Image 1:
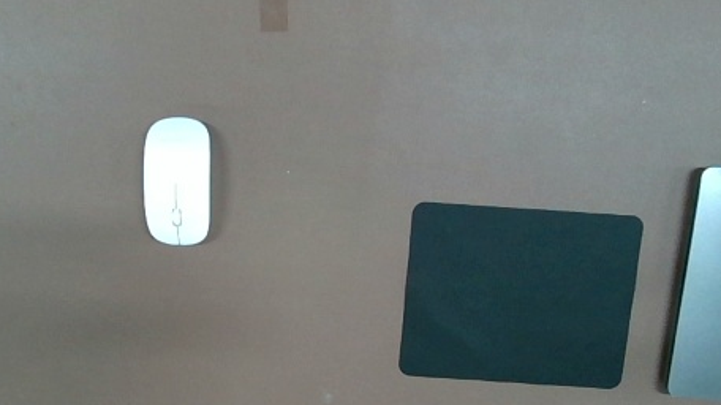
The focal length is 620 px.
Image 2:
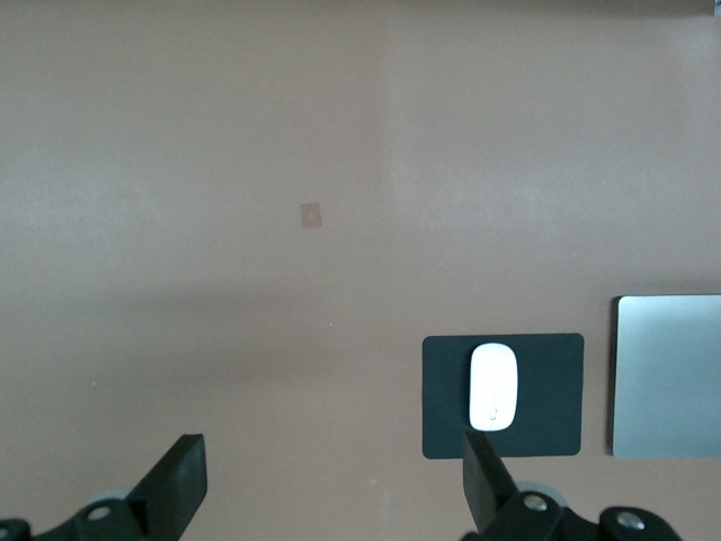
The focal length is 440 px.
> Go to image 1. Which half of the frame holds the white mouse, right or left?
left
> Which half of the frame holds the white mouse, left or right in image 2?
right
